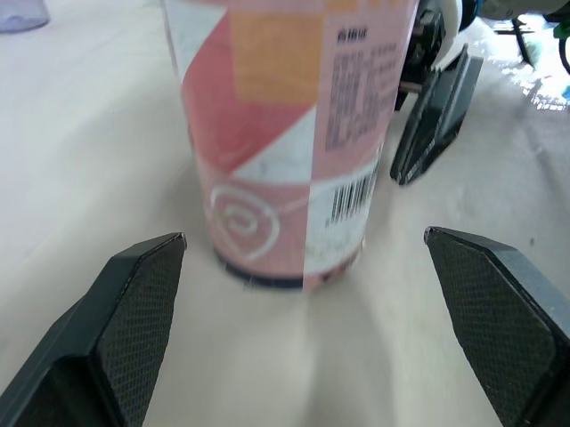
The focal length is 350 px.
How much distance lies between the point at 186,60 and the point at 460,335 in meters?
0.095

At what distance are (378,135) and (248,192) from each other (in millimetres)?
42

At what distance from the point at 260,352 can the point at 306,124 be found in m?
0.072

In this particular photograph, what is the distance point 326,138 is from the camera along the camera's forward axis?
90 mm

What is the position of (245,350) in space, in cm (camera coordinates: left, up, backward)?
(1.3, -4.4, -11.1)

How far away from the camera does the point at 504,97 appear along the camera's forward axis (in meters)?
0.259

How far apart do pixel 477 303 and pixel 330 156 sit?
0.050 m

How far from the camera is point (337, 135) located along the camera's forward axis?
9.1cm

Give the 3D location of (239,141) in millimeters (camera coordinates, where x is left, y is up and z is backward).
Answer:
(12, 19, -92)

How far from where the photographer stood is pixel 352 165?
100mm

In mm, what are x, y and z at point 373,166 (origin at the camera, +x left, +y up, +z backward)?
(-27, 15, -110)

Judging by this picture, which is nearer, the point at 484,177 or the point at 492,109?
the point at 484,177

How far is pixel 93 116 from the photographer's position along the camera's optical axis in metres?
0.233

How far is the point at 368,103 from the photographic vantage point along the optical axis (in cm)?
8.9

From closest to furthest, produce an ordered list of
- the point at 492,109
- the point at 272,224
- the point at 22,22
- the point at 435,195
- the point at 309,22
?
1. the point at 309,22
2. the point at 272,224
3. the point at 435,195
4. the point at 492,109
5. the point at 22,22

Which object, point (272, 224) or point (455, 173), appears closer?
point (272, 224)

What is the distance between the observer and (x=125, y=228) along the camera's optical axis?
153 millimetres

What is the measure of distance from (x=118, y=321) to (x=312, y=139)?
5.9 cm

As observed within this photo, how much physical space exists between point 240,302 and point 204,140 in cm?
5.9

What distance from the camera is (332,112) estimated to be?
8.6 cm

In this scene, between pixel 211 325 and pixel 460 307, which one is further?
pixel 211 325

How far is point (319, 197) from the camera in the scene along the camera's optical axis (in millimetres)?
103

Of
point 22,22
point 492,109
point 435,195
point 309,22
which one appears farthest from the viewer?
point 22,22
